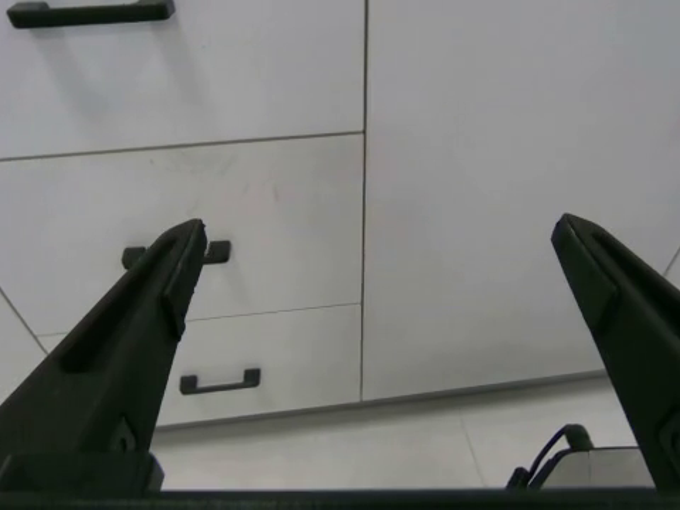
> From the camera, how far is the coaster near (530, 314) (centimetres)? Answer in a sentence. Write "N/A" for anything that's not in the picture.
N/A
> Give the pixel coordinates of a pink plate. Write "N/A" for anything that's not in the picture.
N/A
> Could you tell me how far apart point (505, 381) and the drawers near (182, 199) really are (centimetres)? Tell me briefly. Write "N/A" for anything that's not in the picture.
53 centimeters
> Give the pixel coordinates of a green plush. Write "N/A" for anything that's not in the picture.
N/A
